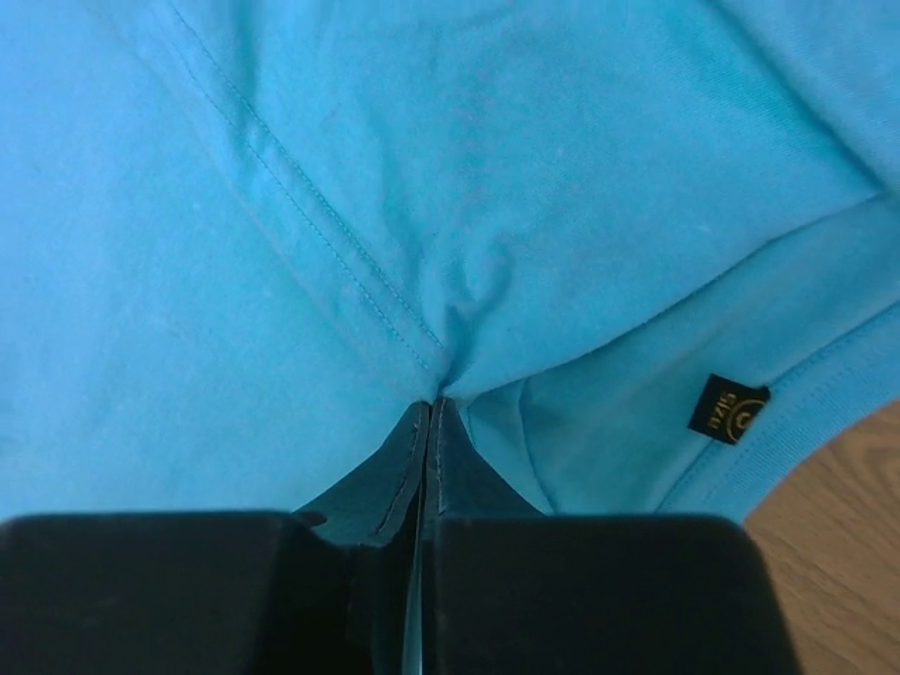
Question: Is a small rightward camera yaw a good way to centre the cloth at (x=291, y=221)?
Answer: no

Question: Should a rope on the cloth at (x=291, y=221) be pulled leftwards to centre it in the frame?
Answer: no

